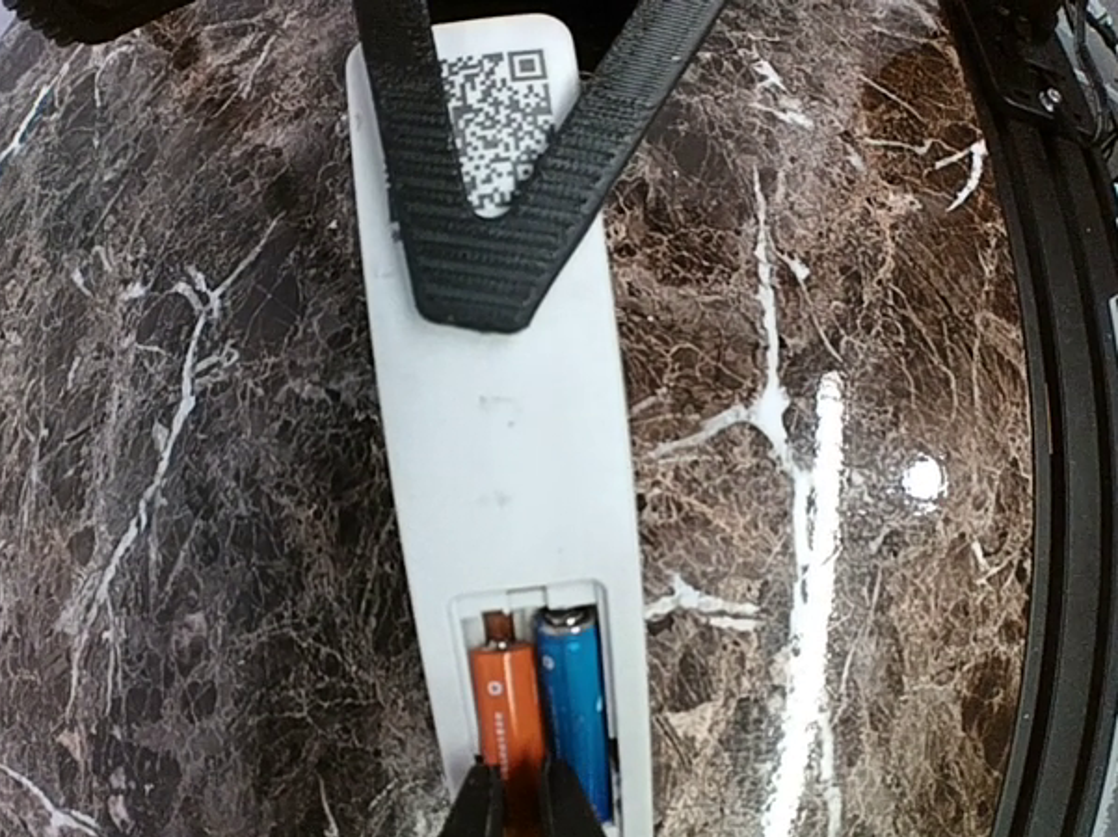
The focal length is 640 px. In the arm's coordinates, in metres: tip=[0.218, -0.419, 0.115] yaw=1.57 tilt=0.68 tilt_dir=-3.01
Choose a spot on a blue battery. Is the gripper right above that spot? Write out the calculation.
Blue battery: pixel (566, 633)
Going straight down, the gripper lands at: (554, 702)
Gap right in the image ≈ 0.008 m
Gap up in the image ≈ 0.026 m
Image right, in the arm's axes = (cos(yaw), sin(yaw)) = (cos(1.57), sin(1.57)) = (0.001, 1.000)
Image up, in the arm's axes = (-sin(yaw), cos(yaw)) = (-1.000, 0.001)
Move = gap right · image right + gap up · image up = 0.008 · (0.001, 1.000) + 0.026 · (-1.000, 0.001) = (-0.026, 0.008) m
New position = tip + move = (0.218, -0.419) + (-0.026, 0.008) = (0.192, -0.411) m
Distance to move = √((-0.026)² + 0.008²) = 0.027 m
Lined up (within 0.02 m)? 0.027 ≥ 0.02, so no
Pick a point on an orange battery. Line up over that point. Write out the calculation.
Orange battery: pixel (505, 664)
Going straight down, the gripper lands at: (554, 702)
Gap right in the image ≈ -0.002 m
Gap up in the image ≈ 0.021 m
Image right, in the arm's axes = (cos(yaw), sin(yaw)) = (cos(1.57), sin(1.57)) = (0.001, 1.000)
Image up, in the arm's axes = (-sin(yaw), cos(yaw)) = (-1.000, 0.001)
Move = gap right · image right + gap up · image up = -0.002 · (0.001, 1.000) + 0.021 · (-1.000, 0.001) = (-0.021, -0.002) m
New position = tip + move = (0.218, -0.419) + (-0.021, -0.002) = (0.197, -0.421) m
Distance to move = √((-0.021)² + (-0.002)²) = 0.021 m
Lined up before the move (within 0.02 m)? 0.021 ≥ 0.02, so no
